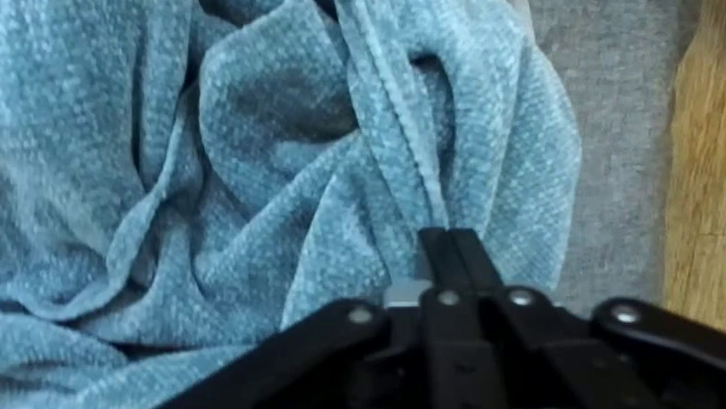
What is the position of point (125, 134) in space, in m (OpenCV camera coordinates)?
(-0.081, -0.024, 0.212)

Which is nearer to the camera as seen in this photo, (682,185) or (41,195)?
(41,195)

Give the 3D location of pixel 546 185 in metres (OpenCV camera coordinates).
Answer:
(0.054, -0.006, 0.191)

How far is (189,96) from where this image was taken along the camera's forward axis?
8.68 inches

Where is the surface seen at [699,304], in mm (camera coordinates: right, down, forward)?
(526, 157, 1021)

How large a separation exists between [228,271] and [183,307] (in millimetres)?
22

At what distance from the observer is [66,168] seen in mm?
199

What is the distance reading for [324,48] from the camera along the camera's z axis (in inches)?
7.85

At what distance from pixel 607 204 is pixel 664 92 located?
4.17 inches

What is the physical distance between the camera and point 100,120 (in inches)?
7.90

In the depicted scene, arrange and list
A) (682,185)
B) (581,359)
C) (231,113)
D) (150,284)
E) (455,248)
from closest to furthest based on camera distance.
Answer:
(581,359) → (455,248) → (231,113) → (150,284) → (682,185)

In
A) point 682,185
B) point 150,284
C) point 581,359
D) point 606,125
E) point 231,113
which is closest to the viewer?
point 581,359

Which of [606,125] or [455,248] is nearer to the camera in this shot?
[455,248]

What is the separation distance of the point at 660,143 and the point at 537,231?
16.66 inches

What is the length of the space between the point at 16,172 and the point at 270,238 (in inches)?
3.44

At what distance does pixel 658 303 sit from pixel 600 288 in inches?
4.47

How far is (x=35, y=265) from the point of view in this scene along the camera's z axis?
235mm

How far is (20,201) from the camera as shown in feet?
0.725

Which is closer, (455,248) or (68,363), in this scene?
(455,248)

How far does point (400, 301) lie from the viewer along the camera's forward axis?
0.449ft

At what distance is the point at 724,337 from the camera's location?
116 millimetres

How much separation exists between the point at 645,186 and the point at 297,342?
1.697 feet

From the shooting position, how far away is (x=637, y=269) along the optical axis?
58.3 cm
